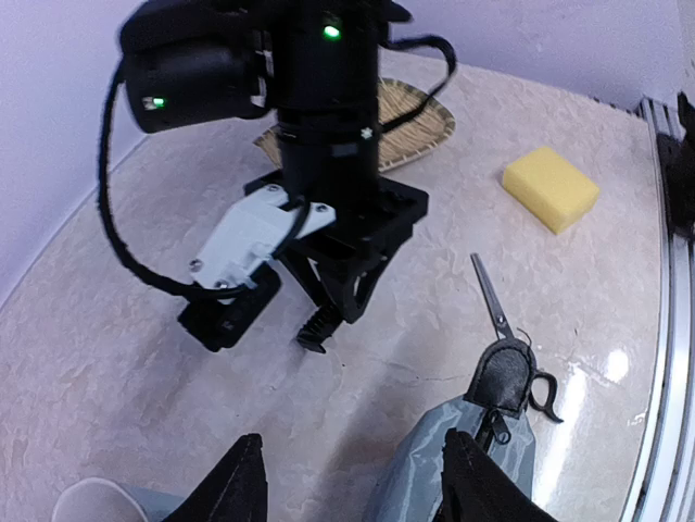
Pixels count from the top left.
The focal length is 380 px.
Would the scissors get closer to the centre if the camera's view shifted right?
yes
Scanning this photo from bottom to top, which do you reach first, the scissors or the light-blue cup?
the light-blue cup
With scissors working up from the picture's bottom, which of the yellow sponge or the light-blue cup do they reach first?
the light-blue cup
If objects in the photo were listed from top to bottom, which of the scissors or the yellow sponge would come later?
the scissors
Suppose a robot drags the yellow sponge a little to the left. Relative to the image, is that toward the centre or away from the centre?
toward the centre
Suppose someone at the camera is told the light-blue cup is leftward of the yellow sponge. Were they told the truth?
yes
